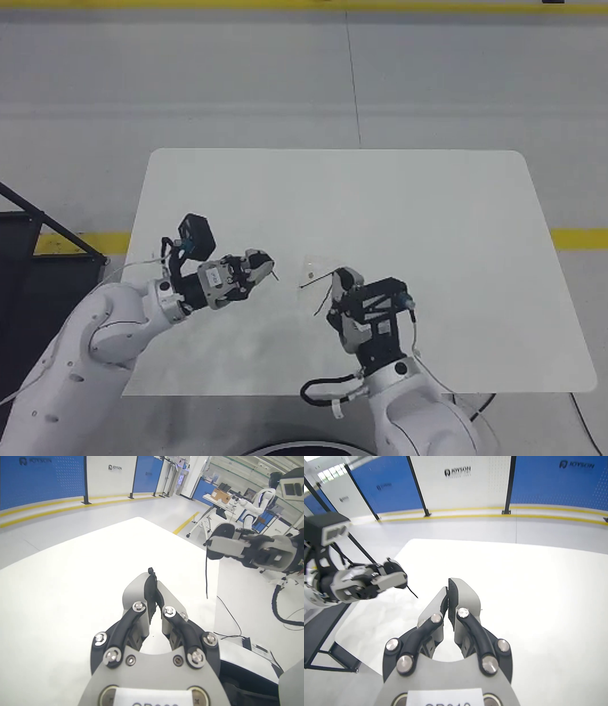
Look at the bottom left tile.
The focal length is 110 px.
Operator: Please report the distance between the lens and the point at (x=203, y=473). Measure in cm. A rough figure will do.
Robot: 468 centimeters
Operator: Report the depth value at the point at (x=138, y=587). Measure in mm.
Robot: 96 millimeters
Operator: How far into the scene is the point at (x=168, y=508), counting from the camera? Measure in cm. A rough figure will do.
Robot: 330 centimeters
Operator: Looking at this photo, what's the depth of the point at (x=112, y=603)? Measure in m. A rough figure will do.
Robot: 0.31 meters
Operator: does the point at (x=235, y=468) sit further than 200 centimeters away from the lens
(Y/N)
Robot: Y
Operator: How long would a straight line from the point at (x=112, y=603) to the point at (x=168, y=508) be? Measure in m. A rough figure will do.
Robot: 3.74 meters
